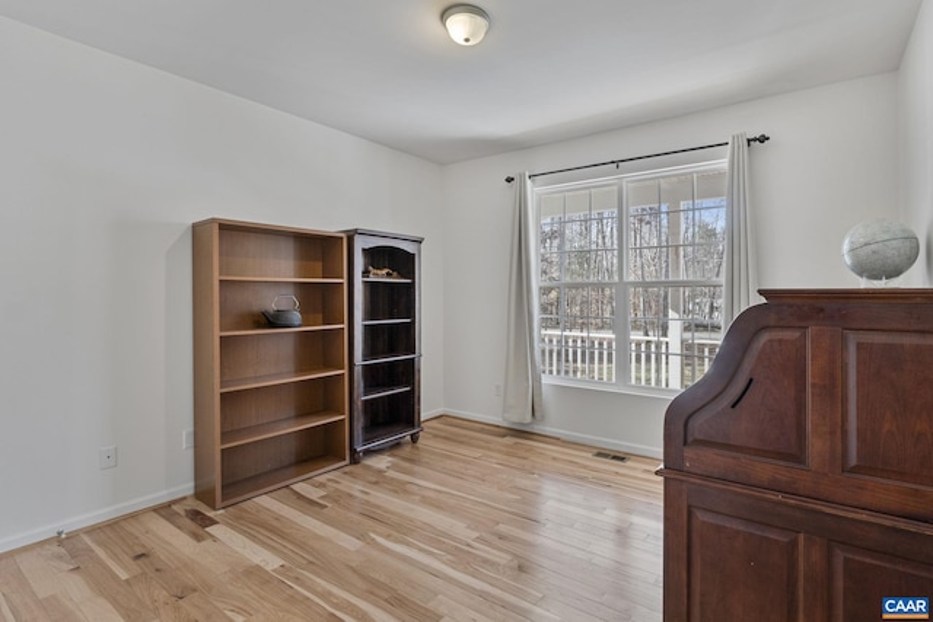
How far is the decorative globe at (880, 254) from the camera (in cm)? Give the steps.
Edges: (841, 250), (920, 250)
Real size ≈ 28.6 cm
Size in the image = 920 - 841 = 79 px
Focal length ≈ 470 px
Distance from the camera = focal length × real size / size in the image = 470 × 28.6 / 79 = 170.2 cm
